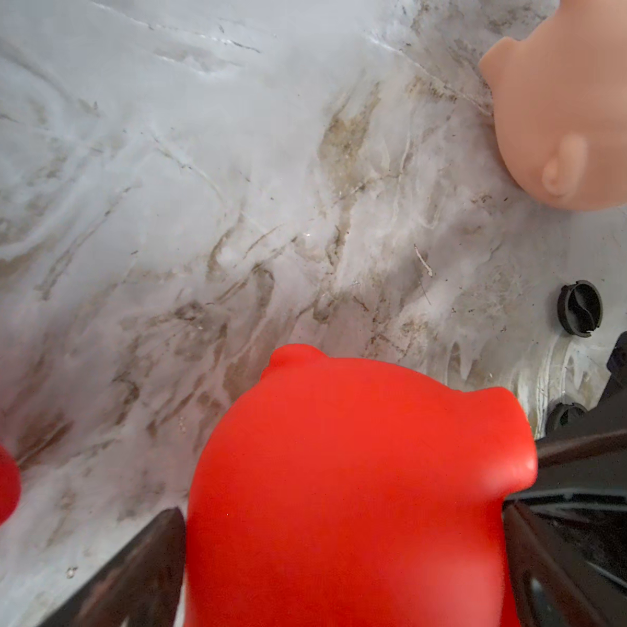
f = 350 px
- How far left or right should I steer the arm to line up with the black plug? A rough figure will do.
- Right: 15 centimeters.
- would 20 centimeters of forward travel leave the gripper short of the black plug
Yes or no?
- No.
